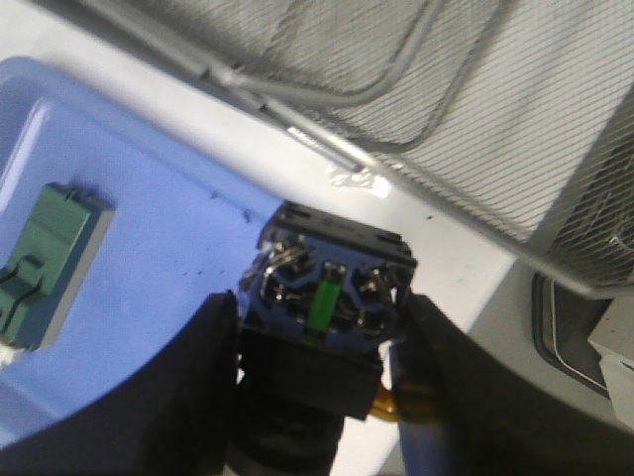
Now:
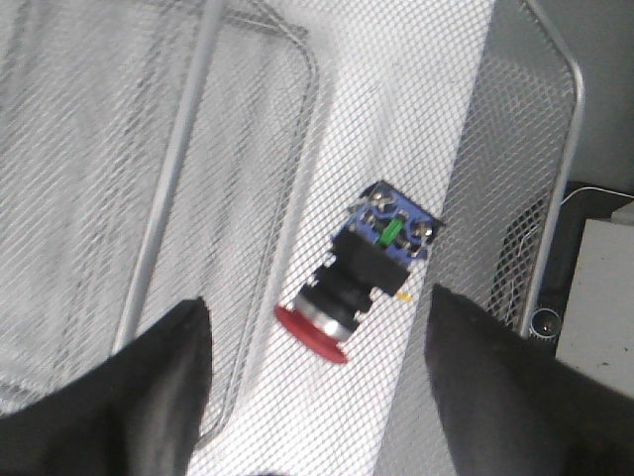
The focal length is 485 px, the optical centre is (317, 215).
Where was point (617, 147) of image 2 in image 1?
out of view
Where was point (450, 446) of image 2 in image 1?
on the gripper
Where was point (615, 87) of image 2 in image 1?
out of view
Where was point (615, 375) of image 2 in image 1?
out of view
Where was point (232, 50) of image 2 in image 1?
out of view
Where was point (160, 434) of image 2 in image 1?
on the gripper
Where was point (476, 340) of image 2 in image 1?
on the gripper
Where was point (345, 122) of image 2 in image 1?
out of view
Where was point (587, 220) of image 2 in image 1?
out of view
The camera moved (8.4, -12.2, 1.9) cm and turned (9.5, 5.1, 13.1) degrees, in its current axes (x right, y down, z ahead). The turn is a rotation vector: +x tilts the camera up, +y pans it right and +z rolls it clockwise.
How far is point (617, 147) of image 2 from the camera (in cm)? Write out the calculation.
Same point in image 1: out of view, so can't triangulate
Estimated depth: about 102.8 cm
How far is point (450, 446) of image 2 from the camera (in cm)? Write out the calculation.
Same point in image 1: it moves with the camera, so can't triangulate
Estimated depth: about 10.4 cm
